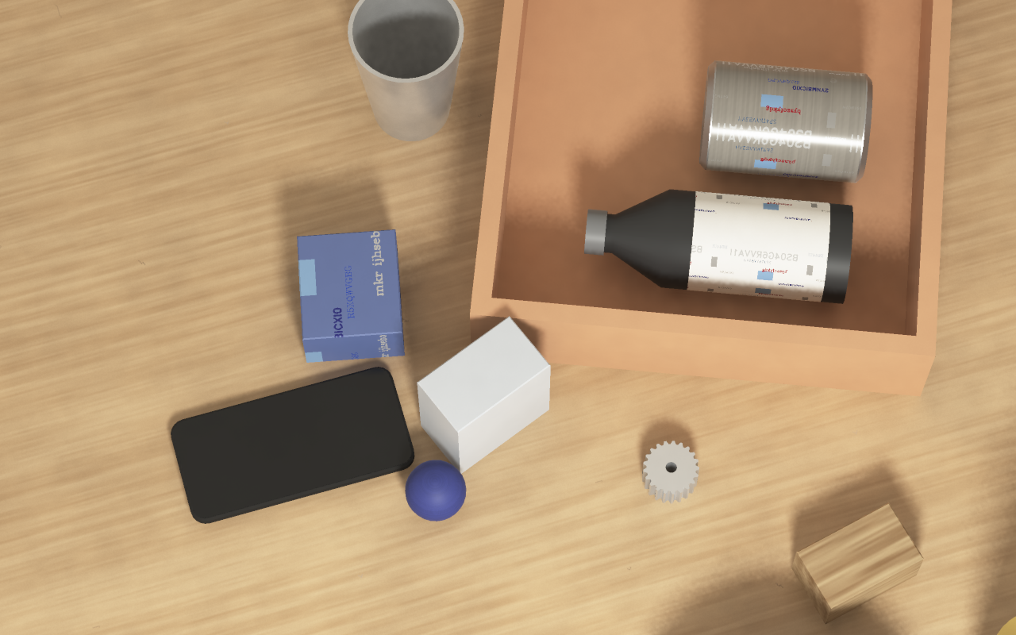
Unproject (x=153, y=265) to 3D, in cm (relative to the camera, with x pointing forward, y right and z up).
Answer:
(197.6, -24.0, 3.5)

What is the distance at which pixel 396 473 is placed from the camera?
1921mm

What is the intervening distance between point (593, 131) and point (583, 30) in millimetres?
78

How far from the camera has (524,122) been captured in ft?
6.600

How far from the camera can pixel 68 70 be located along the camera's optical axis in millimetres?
2031

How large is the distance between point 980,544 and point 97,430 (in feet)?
1.921

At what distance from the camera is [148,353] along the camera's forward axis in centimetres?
195.3

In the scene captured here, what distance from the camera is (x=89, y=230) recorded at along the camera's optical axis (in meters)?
1.986

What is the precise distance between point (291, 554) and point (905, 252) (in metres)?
0.462

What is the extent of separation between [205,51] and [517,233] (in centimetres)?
25.8

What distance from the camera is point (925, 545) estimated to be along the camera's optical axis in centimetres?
190.2

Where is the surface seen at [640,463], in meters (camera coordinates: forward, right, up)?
(1.923, 0.087, -0.097)

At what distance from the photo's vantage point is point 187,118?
6.617ft

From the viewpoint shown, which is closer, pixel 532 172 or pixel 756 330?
pixel 756 330

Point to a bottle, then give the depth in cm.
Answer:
(732,244), 190.9 cm

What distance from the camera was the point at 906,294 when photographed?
77.32 inches

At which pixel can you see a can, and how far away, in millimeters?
(786, 121), 1934 millimeters

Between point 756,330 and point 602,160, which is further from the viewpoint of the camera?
point 602,160
